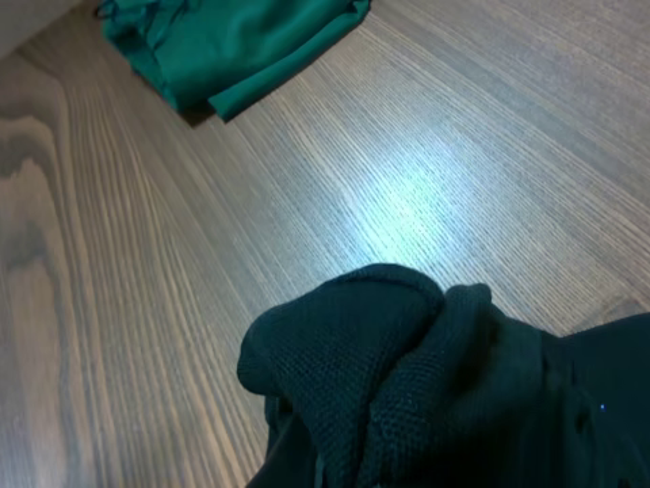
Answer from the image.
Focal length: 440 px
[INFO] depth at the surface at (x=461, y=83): 316 mm.
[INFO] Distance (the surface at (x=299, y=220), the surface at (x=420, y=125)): 111 mm.
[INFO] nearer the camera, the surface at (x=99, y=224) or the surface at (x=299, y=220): The surface at (x=299, y=220).
